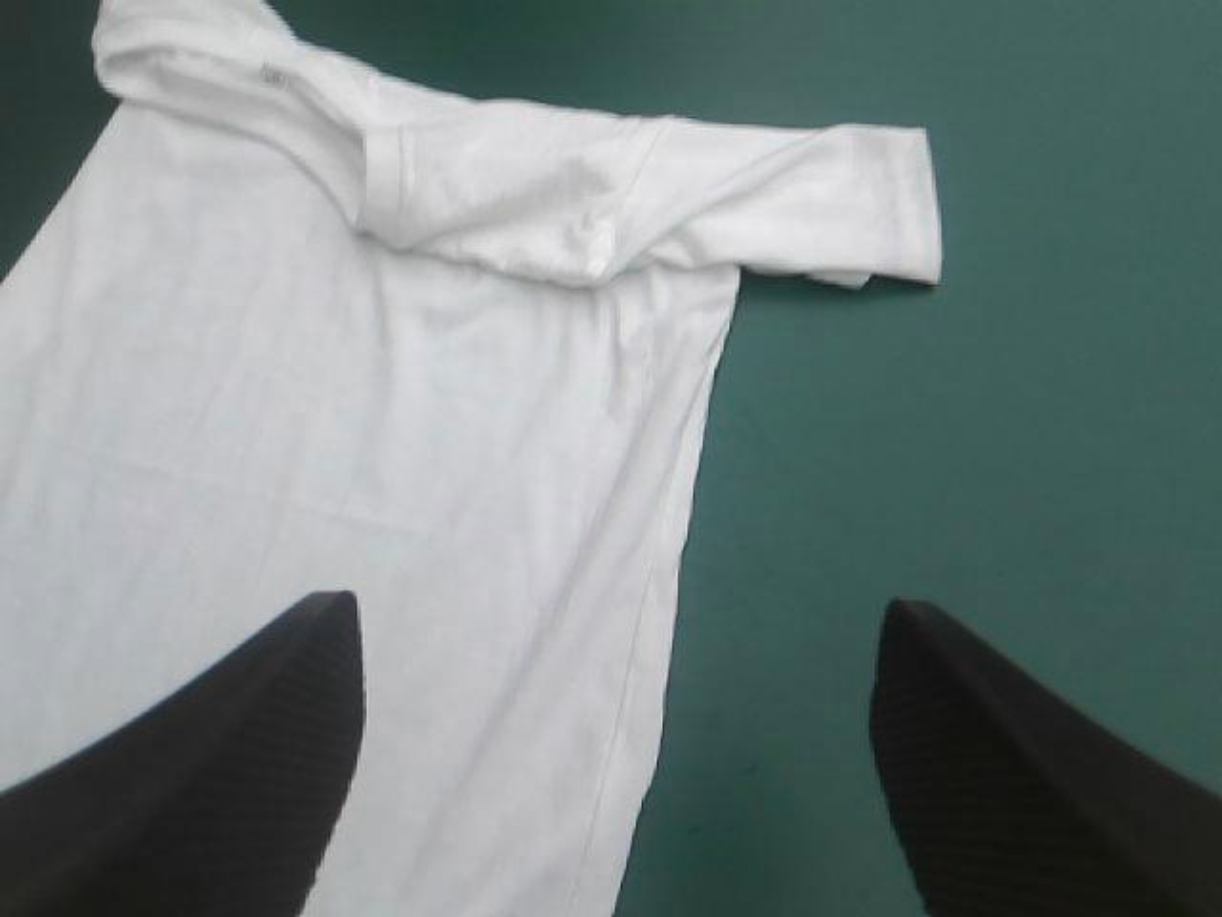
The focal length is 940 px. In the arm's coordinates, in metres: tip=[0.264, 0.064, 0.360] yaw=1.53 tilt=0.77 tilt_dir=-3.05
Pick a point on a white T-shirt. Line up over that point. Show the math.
White T-shirt: pixel (382, 440)
Where the gripper would land: (692, 762)
Error right in the picture ≈ -0.142 m
Error up in the picture ≈ 0.138 m
Picture right, in the arm's axes = (cos(yaw), sin(yaw)) = (cos(1.53), sin(1.53)) = (0.041, 0.999)
Picture up, in the arm's axes = (-sin(yaw), cos(yaw)) = (-0.999, 0.041)
Move = error right × picture right + error up × picture up = -0.142 × (0.041, 0.999) + 0.138 × (-0.999, 0.041) = (-0.144, -0.136) m
New position = tip + move = (0.264, 0.064) + (-0.144, -0.136) = (0.120, -0.072) m
Distance to move = √((-0.144)² + (-0.136)²) = 0.198 m
Lined up to begin with (within 0.02 m)? 0.198 ≥ 0.02, so no
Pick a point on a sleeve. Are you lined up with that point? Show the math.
Sleeve: pixel (839, 191)
Where the gripper would land: (692, 762)
Error right in the picture ≈ 0.076 m
Error up in the picture ≈ 0.268 m
Picture right, in the arm's axes = (cos(yaw), sin(yaw)) = (cos(1.53), sin(1.53)) = (0.041, 0.999)
Picture up, in the arm's axes = (-sin(yaw), cos(yaw)) = (-0.999, 0.041)
Move = error right × picture right + error up × picture up = 0.076 × (0.041, 0.999) + 0.268 × (-0.999, 0.041) = (-0.265, 0.087) m
New position = tip + move = (0.264, 0.064) + (-0.265, 0.087) = (-0.001, 0.151) m
Distance to move = √((-0.265)² + 0.087²) = 0.279 m
Lined up (within 0.02 m)? 0.279 ≥ 0.02, so no
